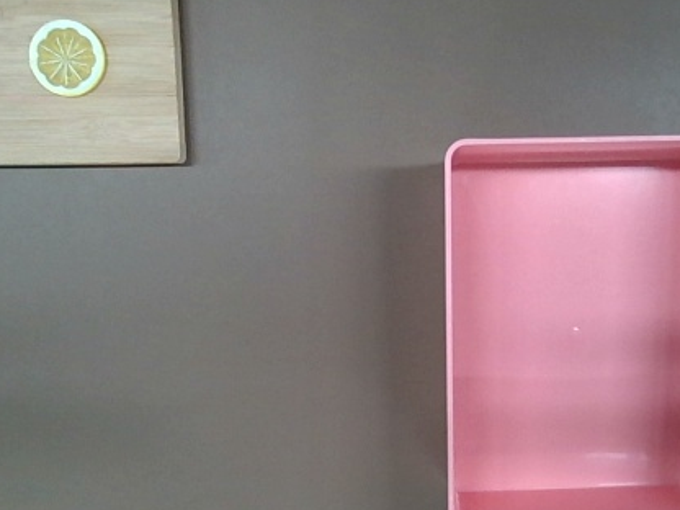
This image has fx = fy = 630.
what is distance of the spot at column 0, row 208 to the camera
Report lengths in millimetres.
571
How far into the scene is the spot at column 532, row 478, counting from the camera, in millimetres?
554
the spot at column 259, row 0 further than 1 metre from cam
no
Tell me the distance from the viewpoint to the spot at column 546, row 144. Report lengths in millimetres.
449
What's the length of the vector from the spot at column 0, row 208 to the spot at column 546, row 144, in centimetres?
45.4
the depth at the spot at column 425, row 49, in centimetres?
53.1
